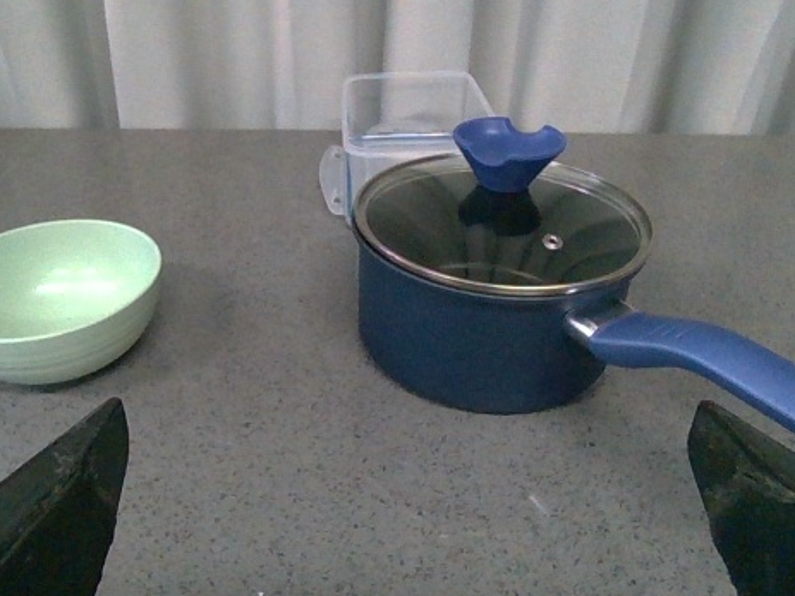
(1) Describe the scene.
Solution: A blue saucepan with a glass lid sits on a speckled grey surface, with a clear plastic container behind it and a pale green bowl to the left. A light curtain hangs in the background. Two dark gripper fingers show at the lower corners.
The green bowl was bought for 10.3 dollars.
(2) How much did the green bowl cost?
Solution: 10.3 dollars
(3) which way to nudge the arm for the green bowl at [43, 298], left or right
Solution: Left.
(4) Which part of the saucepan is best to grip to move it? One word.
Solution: Handle
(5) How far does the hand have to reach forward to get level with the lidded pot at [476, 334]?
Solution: Approximately 21.2 cm.
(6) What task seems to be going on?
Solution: The gripper seems to be getting ready to handle kitchenware on a countertop.
